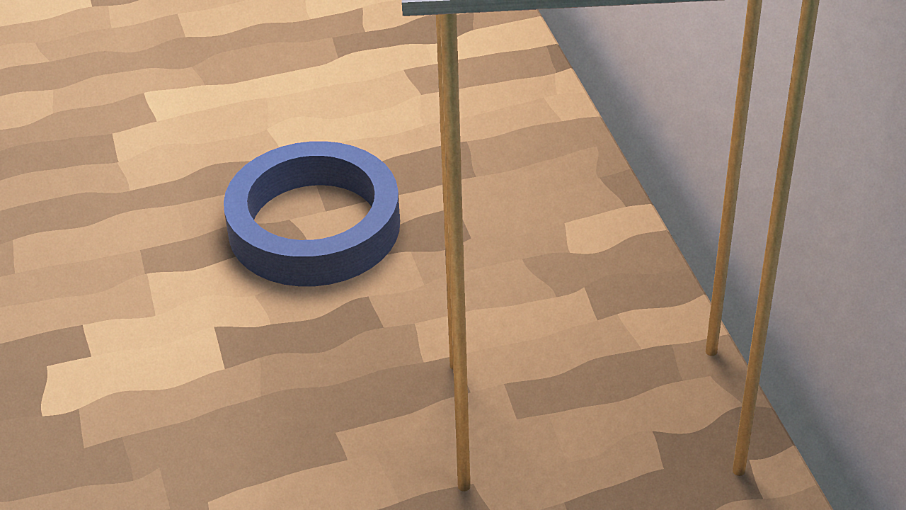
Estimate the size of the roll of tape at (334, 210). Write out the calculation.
True size: about 10.2 cm
Opposite edges: (226, 224), (398, 203)
Size in the image = sqrt((398 - 226)^2 + (224 - 203)^2) = 173 px
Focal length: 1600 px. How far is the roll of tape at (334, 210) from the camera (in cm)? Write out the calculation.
Distance = focal length * true size / size in the image = 1600 * 10.2 / 173 = 94.3 cm
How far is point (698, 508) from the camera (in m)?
0.81
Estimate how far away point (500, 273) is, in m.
0.93
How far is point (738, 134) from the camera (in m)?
0.77
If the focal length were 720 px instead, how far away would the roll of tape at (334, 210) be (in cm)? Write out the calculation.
Distance = focal length * true size / size in the image = 720 * 10.2 / 173 = 42.5 cm
